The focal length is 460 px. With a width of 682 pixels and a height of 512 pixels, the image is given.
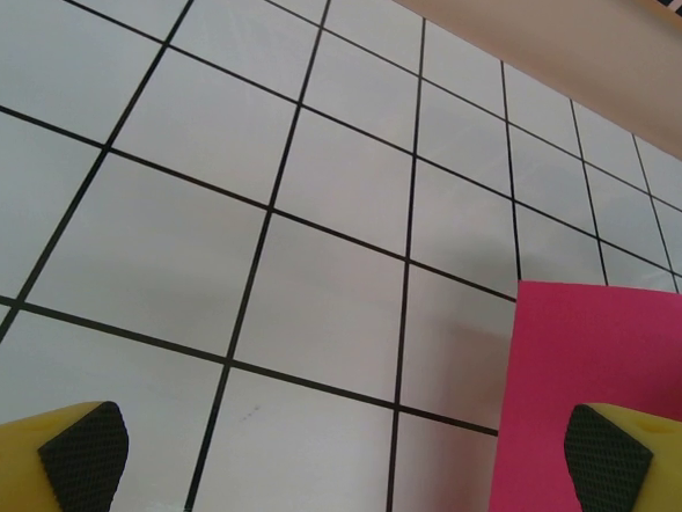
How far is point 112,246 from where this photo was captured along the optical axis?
23.6cm

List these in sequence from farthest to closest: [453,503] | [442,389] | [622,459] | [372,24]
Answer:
1. [372,24]
2. [442,389]
3. [453,503]
4. [622,459]

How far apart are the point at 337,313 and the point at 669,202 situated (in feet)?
1.500

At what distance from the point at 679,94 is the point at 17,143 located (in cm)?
65.7

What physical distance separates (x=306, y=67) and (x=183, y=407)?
0.879ft

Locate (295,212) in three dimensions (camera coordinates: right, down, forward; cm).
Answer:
(-2.9, -2.8, 29.4)

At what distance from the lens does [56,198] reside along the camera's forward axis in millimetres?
235

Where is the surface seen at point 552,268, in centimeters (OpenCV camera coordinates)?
(17.5, 1.0, 37.7)

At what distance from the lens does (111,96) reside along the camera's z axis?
27.6 cm

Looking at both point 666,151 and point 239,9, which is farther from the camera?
point 666,151

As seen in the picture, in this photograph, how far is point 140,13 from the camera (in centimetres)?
31.6

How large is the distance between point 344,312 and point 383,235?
6.8 cm

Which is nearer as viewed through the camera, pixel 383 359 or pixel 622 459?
pixel 622 459

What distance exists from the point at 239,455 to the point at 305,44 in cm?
31.1

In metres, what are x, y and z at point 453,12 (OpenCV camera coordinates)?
(0.119, -0.258, 0.483)

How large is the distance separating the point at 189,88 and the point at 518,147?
0.986ft

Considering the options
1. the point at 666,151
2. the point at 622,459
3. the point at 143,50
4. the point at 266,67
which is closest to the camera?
the point at 622,459

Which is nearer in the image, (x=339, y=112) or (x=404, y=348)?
(x=404, y=348)

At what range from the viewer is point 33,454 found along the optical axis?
2.75 inches

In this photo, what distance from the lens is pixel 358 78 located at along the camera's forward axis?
15.04 inches

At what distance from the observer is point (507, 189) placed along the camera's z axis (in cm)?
39.8

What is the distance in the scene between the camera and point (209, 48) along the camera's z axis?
32.7 centimetres

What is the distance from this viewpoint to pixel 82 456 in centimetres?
8.1
